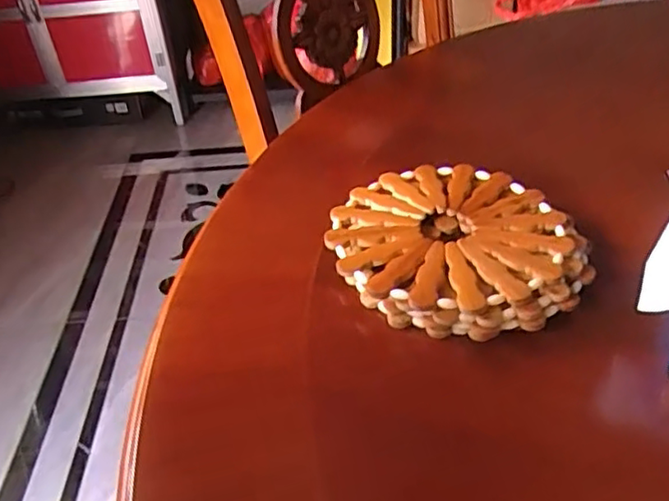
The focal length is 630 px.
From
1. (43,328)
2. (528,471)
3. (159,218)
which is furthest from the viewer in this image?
(159,218)

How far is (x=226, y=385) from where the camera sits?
40.6 cm

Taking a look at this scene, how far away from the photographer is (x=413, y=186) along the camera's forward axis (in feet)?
1.648

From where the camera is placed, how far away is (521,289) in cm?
41.2

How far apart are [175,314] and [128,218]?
163.5cm

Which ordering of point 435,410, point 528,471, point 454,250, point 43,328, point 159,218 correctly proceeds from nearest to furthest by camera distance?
point 528,471, point 435,410, point 454,250, point 43,328, point 159,218

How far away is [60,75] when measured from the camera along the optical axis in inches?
78.53

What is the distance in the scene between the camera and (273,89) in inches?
84.18

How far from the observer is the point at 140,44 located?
2199mm

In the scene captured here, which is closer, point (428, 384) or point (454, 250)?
point (428, 384)

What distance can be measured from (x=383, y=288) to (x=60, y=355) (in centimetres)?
117.0

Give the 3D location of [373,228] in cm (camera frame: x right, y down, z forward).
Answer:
(2.9, -1.6, 46.3)

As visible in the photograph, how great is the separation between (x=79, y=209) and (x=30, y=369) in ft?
2.446

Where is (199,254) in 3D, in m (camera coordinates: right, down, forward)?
(-0.107, 0.003, 0.496)

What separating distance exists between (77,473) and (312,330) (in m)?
0.920

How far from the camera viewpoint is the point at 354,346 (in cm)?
43.3

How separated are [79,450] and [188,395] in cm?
93.3

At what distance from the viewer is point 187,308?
1.497ft

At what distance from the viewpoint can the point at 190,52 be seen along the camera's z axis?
2.038m

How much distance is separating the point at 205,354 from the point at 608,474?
10.09 inches

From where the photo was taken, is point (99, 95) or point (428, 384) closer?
point (428, 384)

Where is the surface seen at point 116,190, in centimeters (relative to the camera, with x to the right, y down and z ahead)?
(-71.9, -19.6, 206.9)

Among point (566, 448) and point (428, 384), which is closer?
point (566, 448)
